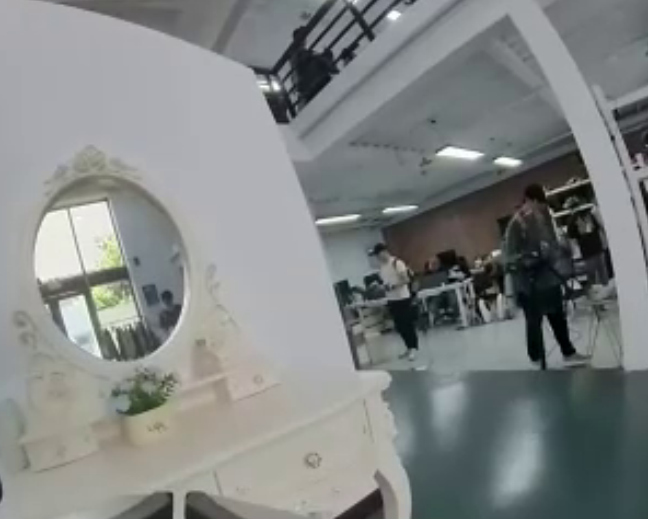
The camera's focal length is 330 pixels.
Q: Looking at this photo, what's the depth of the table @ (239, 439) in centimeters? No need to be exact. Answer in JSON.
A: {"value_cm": 56}
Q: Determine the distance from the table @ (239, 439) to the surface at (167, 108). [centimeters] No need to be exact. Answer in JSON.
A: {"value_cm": 110}
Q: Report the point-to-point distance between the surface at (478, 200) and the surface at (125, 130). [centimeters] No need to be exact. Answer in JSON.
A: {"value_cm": 577}
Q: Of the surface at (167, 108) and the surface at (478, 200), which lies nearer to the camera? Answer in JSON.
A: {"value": "surface at (167, 108)"}
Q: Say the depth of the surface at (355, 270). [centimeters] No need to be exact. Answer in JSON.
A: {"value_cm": 634}
